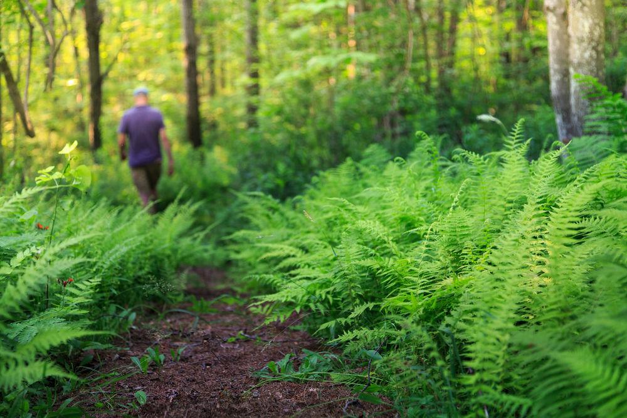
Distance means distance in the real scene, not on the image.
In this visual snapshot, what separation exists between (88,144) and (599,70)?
13776 millimetres

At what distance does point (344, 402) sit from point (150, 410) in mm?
1105

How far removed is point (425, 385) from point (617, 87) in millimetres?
7465

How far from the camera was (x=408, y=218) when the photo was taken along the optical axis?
164 inches

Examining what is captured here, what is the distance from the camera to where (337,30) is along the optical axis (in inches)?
500

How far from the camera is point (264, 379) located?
3232mm

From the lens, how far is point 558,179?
161 inches

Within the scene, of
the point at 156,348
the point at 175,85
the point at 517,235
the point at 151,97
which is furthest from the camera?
the point at 175,85

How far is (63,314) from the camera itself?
124 inches

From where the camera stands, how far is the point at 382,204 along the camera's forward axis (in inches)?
173

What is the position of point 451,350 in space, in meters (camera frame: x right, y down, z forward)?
(0.76, 0.78, 2.76)

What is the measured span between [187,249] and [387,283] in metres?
3.09

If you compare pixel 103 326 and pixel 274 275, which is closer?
pixel 103 326

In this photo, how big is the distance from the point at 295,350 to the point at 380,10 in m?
8.44

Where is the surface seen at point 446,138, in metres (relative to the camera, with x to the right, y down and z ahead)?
(2.25, -1.20, 8.52)

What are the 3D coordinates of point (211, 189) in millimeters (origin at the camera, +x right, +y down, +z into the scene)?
(-2284, -443, 11266)

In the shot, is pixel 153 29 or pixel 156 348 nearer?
pixel 156 348

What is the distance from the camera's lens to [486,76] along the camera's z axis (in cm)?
1072

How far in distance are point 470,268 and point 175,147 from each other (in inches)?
532

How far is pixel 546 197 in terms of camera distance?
3789mm

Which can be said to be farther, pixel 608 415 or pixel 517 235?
pixel 517 235

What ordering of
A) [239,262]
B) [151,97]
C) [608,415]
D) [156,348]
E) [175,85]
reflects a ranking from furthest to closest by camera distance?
[175,85] → [151,97] → [239,262] → [156,348] → [608,415]

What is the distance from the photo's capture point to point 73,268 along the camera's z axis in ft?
13.1
